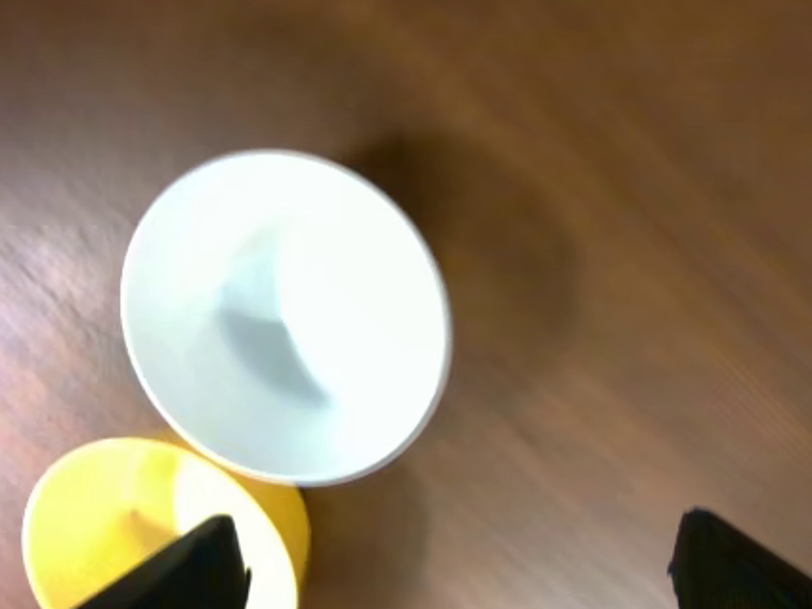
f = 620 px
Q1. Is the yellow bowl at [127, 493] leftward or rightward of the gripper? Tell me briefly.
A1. Left, as far as I can tell.

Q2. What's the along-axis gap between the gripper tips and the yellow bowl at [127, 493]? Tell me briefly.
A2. Around 6.0 inches forward.

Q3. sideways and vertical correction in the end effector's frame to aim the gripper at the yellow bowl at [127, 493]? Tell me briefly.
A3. The gripper should go 6.2 inches left and 4.9 inches down.

